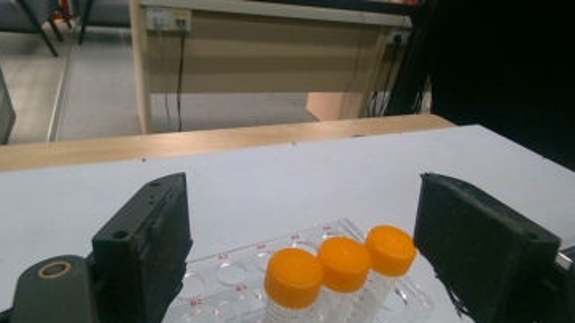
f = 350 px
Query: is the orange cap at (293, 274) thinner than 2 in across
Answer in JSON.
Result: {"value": true}
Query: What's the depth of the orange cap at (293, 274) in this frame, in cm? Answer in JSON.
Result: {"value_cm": 12.3}
